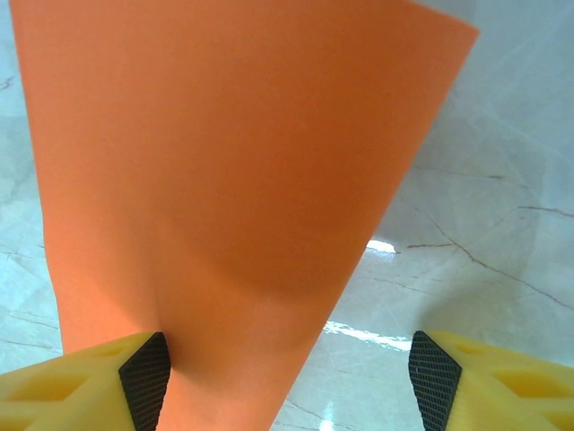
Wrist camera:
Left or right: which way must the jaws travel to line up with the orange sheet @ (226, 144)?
Pretty sure it's left.
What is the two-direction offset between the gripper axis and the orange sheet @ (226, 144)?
You'd move 1.4 centimeters left and 5.3 centimeters up.
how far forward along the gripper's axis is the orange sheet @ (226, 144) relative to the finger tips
About 0.7 centimeters along the axis.
